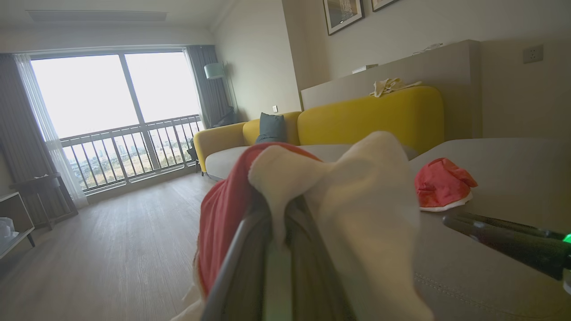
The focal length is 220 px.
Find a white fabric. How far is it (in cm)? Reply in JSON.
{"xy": [72, 186], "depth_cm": 247.5}
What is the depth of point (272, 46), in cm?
244.4
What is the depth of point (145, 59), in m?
3.097
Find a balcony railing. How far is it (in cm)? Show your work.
Position in the image: (116, 155)
Opposite edges: (130, 126), (140, 176)
Apparent size = sqrt((140 - 130)**2 + (176 - 126)**2) = 51 px
Actual size ~ 71.7 cm
Depth = focal length * actual size / apparent size = 220 * 71.7 / 51 = 309.3 cm
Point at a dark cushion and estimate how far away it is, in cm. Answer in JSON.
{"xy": [272, 121], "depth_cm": 213.7}
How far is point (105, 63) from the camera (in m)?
2.808
